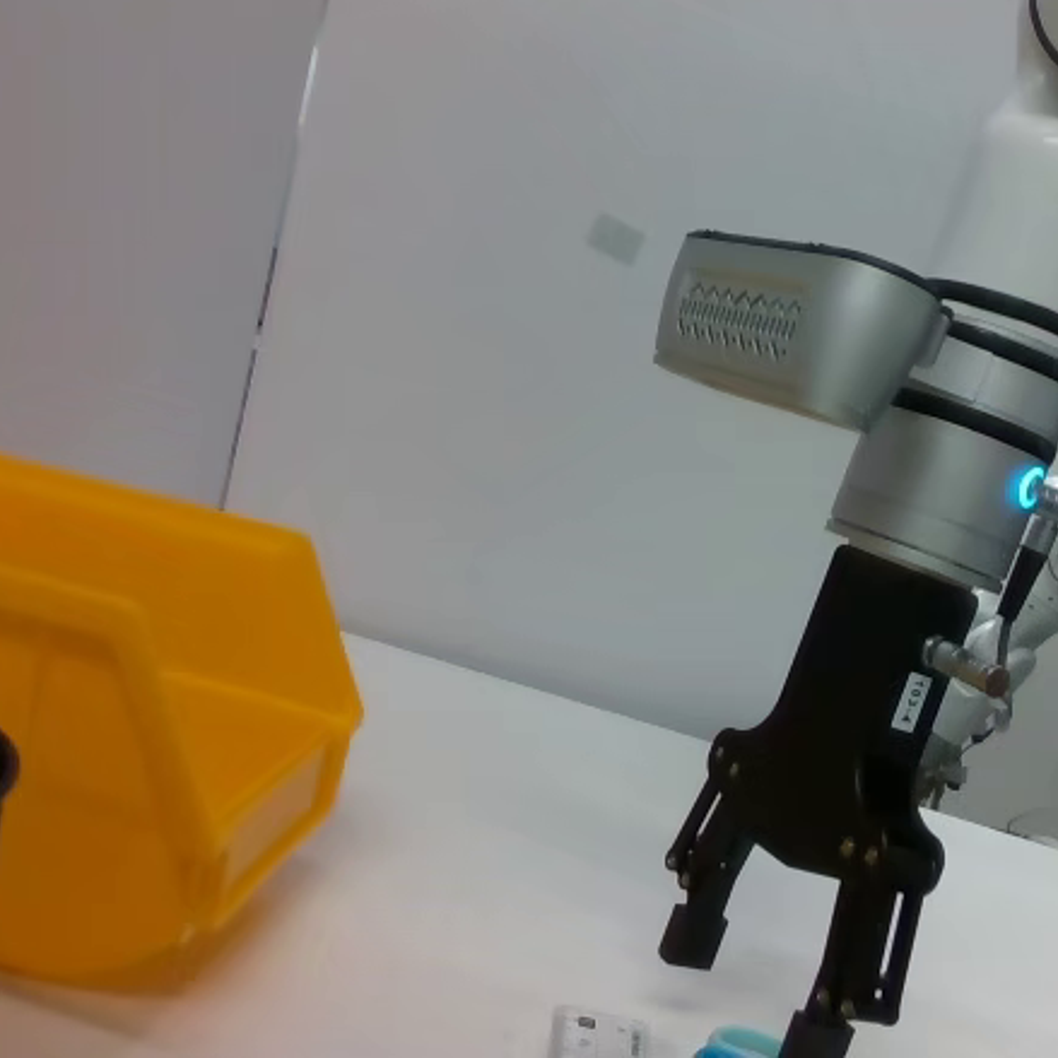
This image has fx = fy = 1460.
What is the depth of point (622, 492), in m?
0.852
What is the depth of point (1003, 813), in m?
2.355
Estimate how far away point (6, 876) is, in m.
0.429
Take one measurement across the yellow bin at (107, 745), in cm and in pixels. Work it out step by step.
Real span ≈ 17.5 cm
Edge pixels: (18, 977), (144, 494)
Apparent span = √((144 − 18)² + (977 − 494)²) = 499 px
